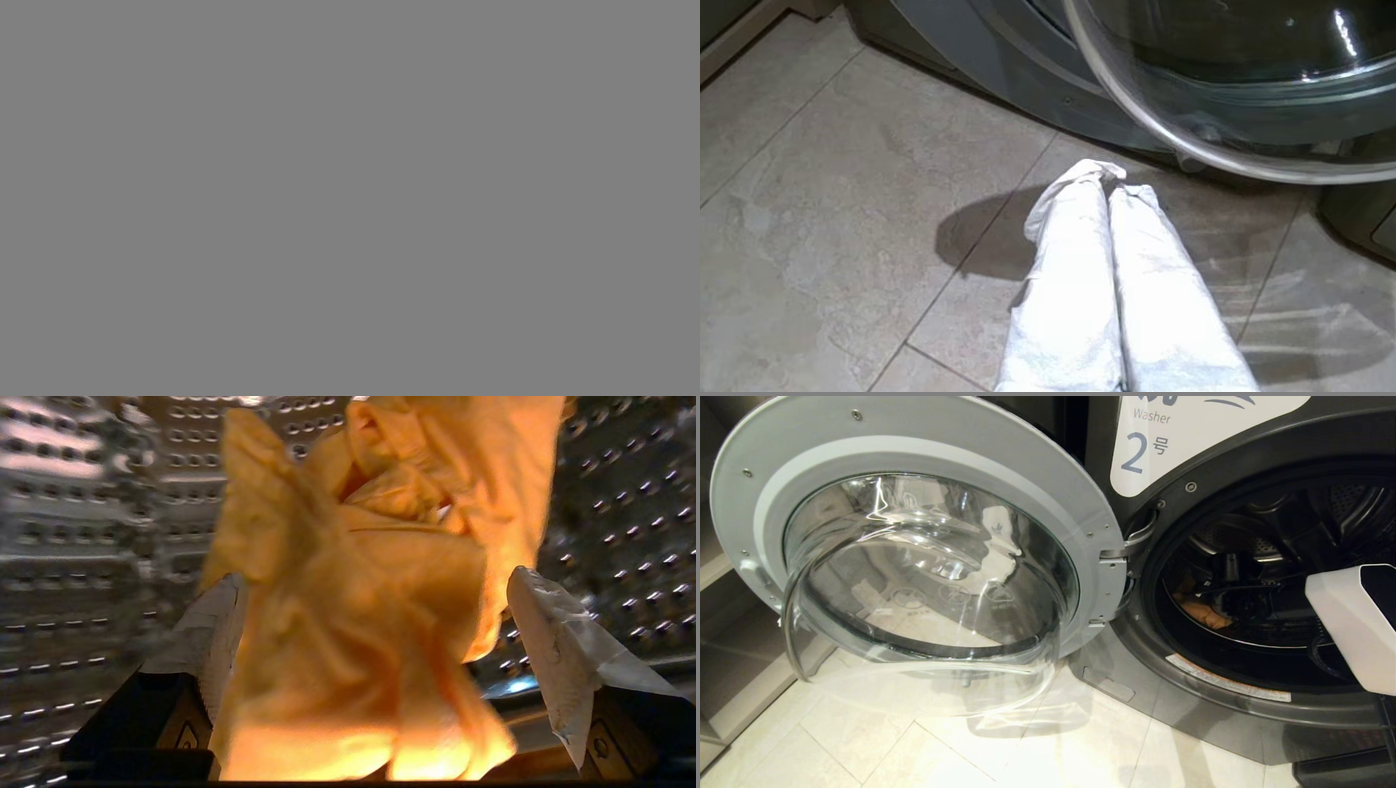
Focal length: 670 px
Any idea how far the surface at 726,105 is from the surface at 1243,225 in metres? approximately 0.761 meters
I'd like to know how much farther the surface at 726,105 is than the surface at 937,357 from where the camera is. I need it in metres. approximately 0.214 meters
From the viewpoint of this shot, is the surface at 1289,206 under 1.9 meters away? yes
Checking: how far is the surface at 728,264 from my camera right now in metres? approximately 0.837 meters
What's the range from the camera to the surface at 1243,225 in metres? approximately 0.884 meters
